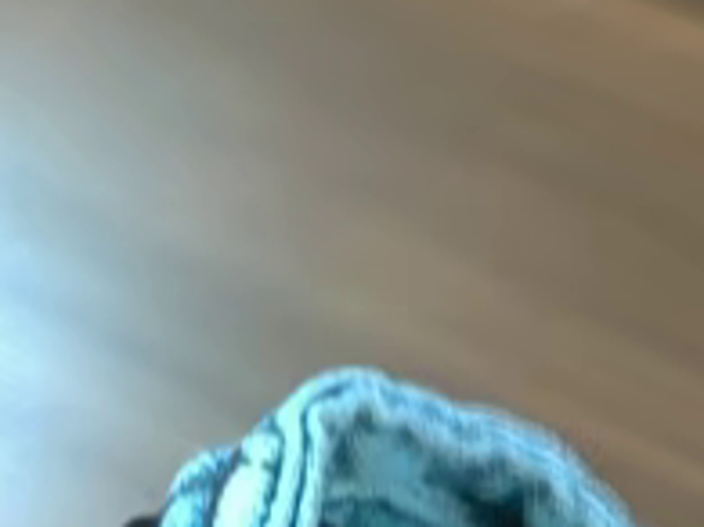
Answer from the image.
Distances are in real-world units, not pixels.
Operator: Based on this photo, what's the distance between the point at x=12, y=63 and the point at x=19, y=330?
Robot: Roughly 12.5 cm in a straight line.
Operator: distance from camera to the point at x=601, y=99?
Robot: The point at x=601, y=99 sits about 46.5 cm away.
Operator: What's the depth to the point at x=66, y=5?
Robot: Approximately 51.1 cm.
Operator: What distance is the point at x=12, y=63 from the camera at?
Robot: It's about 50.4 cm away.
